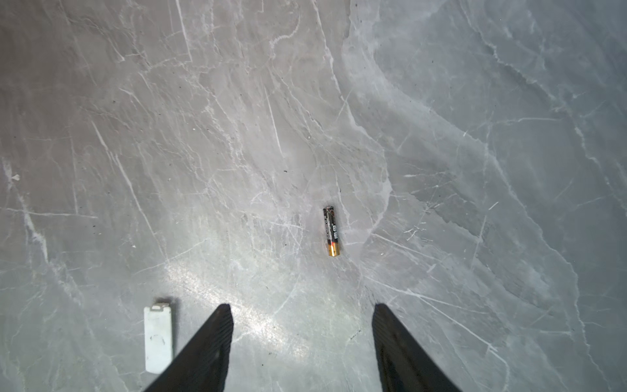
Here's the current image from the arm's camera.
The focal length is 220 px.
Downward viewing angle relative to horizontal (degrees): 88
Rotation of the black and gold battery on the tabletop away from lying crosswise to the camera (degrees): 83
